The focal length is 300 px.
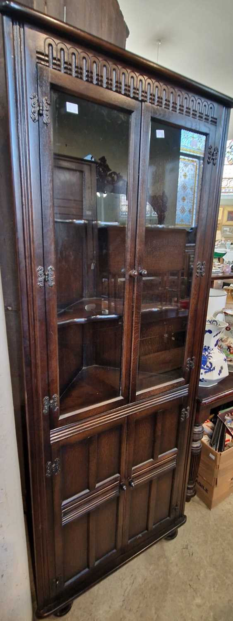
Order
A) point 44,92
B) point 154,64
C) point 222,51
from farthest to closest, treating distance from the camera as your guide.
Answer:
point 222,51 → point 154,64 → point 44,92

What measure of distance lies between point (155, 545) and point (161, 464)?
0.53 meters

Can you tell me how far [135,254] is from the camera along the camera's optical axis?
98 cm

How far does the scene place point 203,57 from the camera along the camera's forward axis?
2096mm

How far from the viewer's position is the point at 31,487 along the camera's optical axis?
98 cm

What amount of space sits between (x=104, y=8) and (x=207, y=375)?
5.38 ft

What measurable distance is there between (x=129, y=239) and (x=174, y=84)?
504 mm

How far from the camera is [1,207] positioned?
3.40 ft

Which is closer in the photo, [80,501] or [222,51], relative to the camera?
[80,501]

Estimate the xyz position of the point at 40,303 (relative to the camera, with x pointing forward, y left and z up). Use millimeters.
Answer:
(835, 213, 19)

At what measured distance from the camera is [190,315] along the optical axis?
1.19 metres

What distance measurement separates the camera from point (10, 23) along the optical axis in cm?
66

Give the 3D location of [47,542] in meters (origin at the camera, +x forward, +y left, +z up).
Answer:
(1.05, 0.24, -0.81)

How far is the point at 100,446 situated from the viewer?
111 cm

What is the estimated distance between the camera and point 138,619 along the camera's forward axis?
1182mm

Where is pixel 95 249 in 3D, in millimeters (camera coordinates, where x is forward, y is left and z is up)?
(1099, 76, 223)

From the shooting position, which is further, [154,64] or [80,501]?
[80,501]

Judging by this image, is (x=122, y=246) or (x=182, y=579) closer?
(x=122, y=246)

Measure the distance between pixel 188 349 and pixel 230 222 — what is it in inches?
247

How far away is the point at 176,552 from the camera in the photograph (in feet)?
4.76

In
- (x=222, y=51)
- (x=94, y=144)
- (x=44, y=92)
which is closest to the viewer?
(x=44, y=92)

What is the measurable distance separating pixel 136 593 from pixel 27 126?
1.76 meters

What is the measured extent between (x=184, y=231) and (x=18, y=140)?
0.67m
